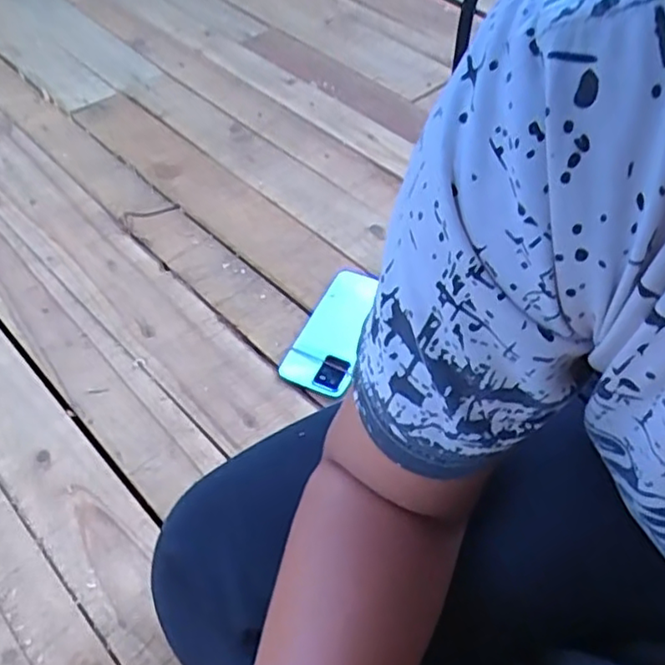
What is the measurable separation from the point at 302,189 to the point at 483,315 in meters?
0.68

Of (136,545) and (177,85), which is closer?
(136,545)

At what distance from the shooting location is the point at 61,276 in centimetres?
81.4

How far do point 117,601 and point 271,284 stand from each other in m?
0.39

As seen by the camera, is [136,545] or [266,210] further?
[266,210]

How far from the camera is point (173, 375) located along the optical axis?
71.0 cm

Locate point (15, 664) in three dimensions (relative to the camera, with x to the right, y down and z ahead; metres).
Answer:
(-0.251, 0.263, 0.528)

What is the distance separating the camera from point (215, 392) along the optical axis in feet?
2.27

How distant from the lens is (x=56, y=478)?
63.2cm

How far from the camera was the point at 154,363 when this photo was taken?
0.72 meters

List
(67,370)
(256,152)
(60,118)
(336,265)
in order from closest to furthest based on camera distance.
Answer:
1. (67,370)
2. (336,265)
3. (256,152)
4. (60,118)

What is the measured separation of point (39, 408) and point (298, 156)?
0.49 metres

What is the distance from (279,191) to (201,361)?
0.29 meters

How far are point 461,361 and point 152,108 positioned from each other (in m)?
0.98

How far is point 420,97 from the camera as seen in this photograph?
1.08 meters

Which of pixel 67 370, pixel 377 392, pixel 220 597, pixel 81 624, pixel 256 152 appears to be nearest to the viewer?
pixel 377 392

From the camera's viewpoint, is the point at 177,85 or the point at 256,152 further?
the point at 177,85

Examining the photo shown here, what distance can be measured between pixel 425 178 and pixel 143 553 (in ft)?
1.50

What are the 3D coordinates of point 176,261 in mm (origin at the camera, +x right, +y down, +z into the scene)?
(-194, -88, 831)

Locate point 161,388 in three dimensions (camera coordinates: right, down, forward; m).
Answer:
(-0.180, 0.058, 0.702)

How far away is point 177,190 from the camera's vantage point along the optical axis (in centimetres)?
92.2

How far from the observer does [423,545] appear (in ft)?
1.22

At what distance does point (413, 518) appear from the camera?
0.37 metres
